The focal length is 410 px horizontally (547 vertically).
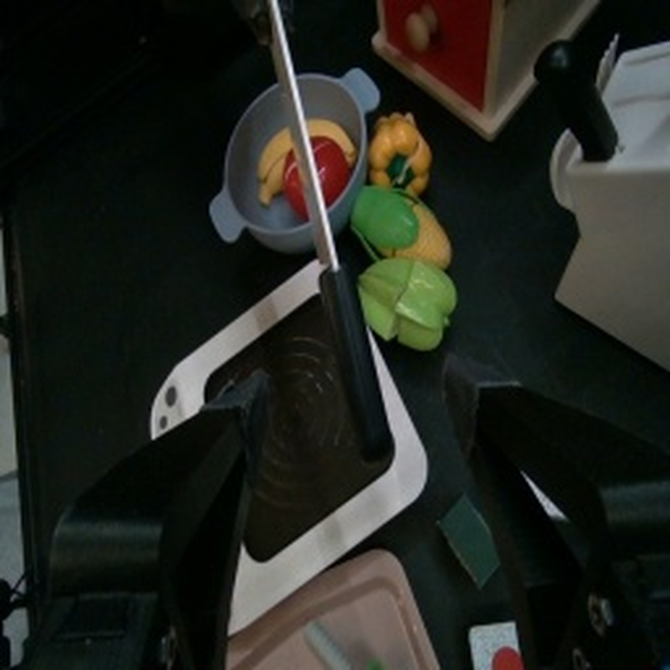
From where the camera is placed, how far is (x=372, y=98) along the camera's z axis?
0.462 metres

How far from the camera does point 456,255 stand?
395 millimetres

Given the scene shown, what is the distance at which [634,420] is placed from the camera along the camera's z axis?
31.9cm

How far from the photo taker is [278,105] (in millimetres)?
437

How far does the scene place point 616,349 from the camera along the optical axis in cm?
33.9

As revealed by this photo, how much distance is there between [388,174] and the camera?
399 millimetres

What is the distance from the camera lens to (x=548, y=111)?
422 millimetres
